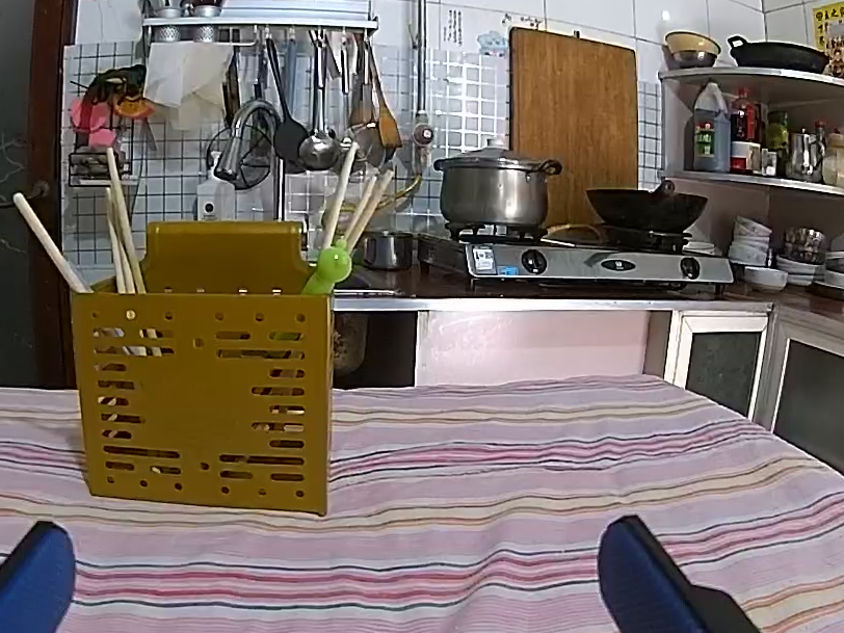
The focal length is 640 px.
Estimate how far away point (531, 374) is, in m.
1.28
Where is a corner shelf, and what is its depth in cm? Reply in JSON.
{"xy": [773, 173], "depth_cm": 148.9}
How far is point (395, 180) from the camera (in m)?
1.64
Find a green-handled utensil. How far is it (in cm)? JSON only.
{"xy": [328, 268], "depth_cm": 34.2}
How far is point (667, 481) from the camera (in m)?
0.38
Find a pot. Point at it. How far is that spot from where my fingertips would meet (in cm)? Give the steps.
Where the fingertips would meet: pixel (338, 511), depth ≈ 12.9 cm
Pot: pixel (493, 188), depth ≈ 130.8 cm
Ahead = object depth − fingertip depth = 130.8 − 12.9 = 117.9 cm
Right of the fingertips ≈ 33.8 cm
Down from the fingertips ≈ -34.5 cm
Total distance = √(ahead² + right² + down²) = √(117.9² + 33.8² + (-34.5)²) = 127.4 cm
